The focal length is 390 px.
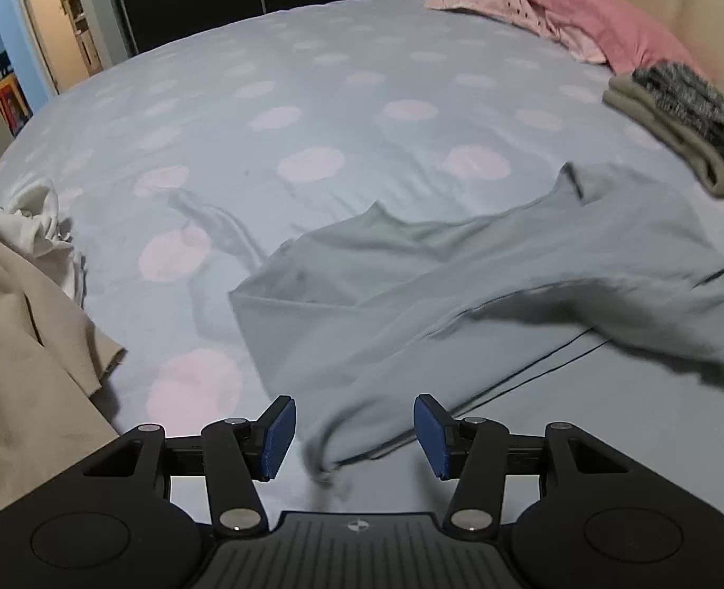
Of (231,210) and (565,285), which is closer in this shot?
(565,285)

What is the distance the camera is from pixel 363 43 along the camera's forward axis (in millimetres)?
714

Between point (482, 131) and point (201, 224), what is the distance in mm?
340

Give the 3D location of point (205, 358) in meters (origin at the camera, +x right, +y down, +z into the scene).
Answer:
(-0.110, 0.044, 0.262)

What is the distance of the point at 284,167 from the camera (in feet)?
1.330

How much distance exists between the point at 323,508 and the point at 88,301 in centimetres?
27.9

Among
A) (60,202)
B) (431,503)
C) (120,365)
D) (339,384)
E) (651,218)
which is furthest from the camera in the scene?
(60,202)

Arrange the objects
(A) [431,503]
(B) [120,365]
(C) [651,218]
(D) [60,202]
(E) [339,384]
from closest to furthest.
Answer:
(A) [431,503]
(E) [339,384]
(B) [120,365]
(C) [651,218]
(D) [60,202]

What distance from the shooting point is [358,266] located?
29.6 cm

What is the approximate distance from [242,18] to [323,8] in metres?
0.951

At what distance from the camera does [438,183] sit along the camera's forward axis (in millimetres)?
373

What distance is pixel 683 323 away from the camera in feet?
0.663

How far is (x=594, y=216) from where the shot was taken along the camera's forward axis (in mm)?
337

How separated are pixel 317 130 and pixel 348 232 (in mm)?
216

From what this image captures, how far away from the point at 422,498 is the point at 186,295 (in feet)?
0.763

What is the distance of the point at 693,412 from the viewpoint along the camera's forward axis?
207 mm

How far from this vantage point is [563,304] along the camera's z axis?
0.792ft

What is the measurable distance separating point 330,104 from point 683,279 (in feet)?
1.561

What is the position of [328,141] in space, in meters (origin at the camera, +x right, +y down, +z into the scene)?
(-0.038, -0.176, 0.436)

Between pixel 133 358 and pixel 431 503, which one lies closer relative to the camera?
pixel 431 503

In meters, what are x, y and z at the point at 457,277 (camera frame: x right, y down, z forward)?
(0.071, -0.013, 0.292)

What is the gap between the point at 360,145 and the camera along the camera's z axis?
16.76 inches

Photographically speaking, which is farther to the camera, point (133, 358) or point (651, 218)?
point (651, 218)
